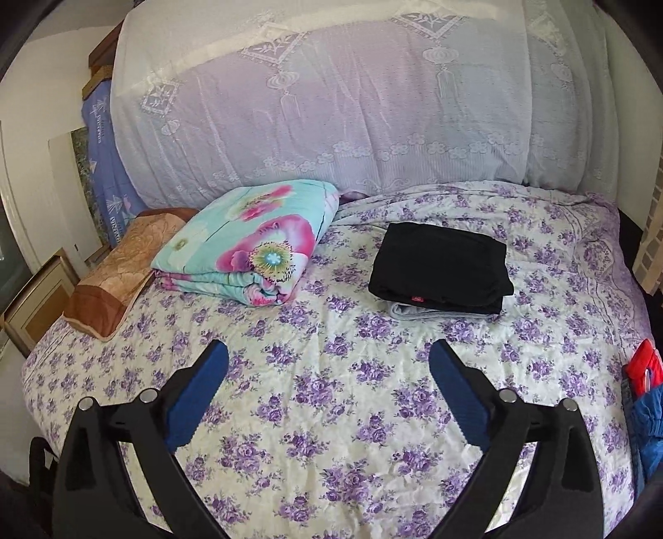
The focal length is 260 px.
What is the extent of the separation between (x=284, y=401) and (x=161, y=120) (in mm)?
979

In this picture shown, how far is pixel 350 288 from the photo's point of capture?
0.565 m

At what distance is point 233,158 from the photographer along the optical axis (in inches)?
29.98

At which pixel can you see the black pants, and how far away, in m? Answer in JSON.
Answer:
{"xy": [441, 268], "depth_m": 0.464}

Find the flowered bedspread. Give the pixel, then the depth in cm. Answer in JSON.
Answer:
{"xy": [340, 398], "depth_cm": 36.9}

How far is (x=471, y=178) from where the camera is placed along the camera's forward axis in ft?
1.981

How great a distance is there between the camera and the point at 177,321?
0.523m

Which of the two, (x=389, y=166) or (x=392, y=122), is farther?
(x=389, y=166)

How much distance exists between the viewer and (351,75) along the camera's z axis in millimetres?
542

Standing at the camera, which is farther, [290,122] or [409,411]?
[290,122]

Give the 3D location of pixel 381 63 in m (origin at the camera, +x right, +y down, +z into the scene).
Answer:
(0.140, -0.557, 0.501)

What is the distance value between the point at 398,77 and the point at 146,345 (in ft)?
3.053

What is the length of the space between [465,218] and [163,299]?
0.853 meters

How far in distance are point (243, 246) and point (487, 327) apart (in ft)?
1.780

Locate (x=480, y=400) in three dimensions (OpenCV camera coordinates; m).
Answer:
(0.053, 0.045, 0.069)

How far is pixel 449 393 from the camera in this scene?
3.64 inches

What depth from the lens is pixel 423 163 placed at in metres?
0.642

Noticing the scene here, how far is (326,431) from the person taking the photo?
1.074 feet
